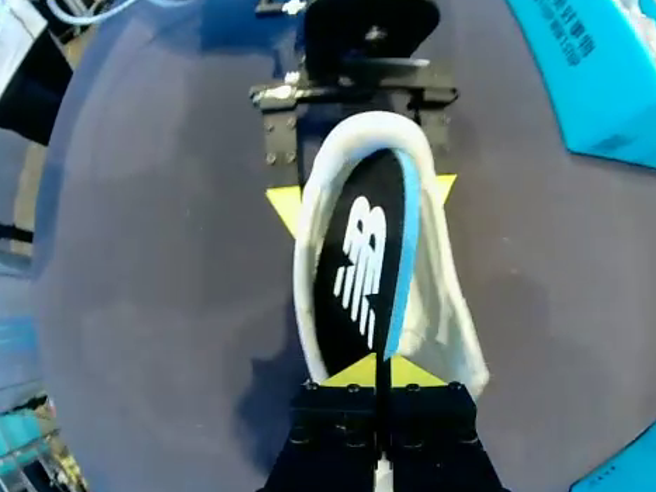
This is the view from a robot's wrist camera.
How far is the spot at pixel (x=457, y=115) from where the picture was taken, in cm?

22.8

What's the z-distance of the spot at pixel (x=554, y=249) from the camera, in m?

0.211

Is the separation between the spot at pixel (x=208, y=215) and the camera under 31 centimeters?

yes

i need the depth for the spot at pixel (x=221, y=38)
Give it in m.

0.250

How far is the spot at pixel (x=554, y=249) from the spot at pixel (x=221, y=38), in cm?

40.1

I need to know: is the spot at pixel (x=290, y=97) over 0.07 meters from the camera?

yes

